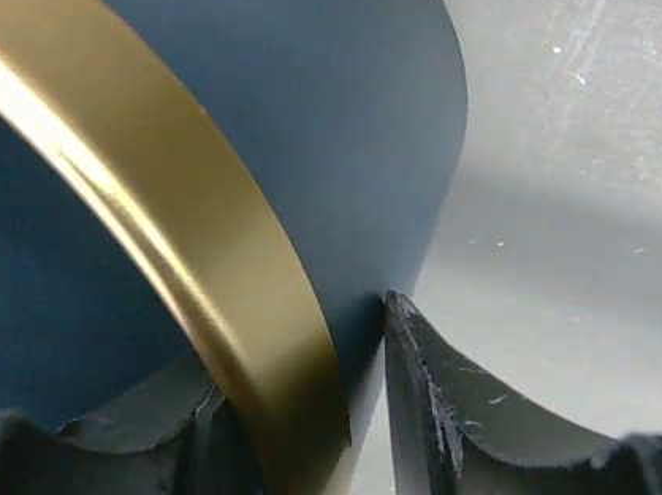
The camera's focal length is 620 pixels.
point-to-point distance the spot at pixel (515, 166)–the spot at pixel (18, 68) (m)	0.28
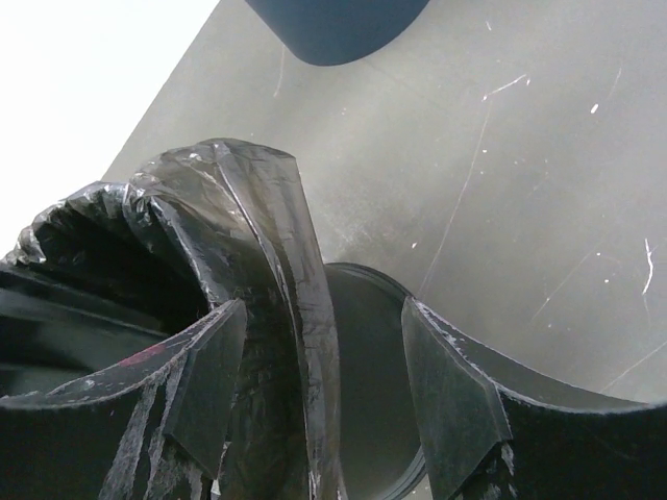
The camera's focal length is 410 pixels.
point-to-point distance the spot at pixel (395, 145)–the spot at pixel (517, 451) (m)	0.39
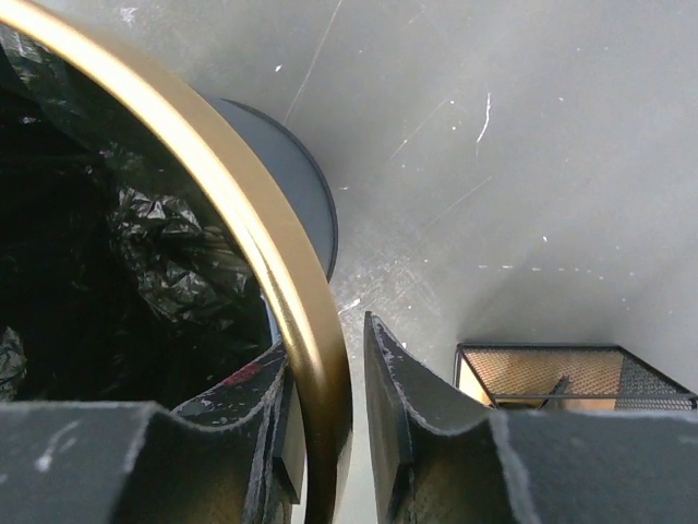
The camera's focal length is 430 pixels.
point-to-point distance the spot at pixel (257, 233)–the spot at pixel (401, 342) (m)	0.34
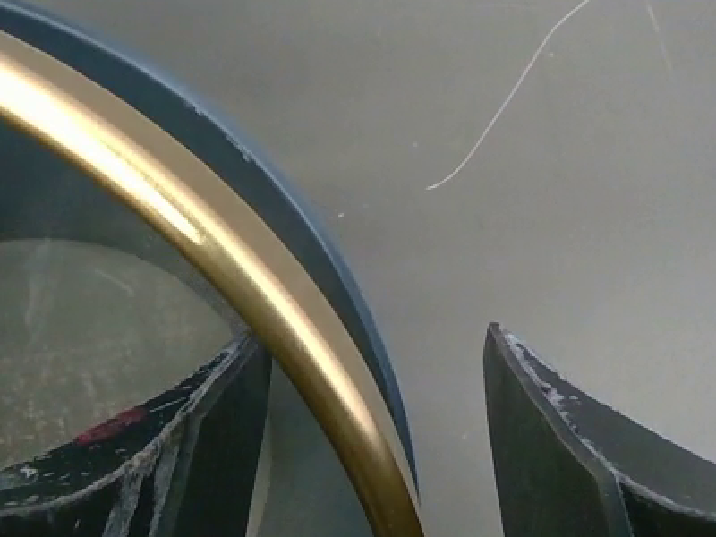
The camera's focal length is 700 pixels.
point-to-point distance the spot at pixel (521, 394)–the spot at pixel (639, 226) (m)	0.37
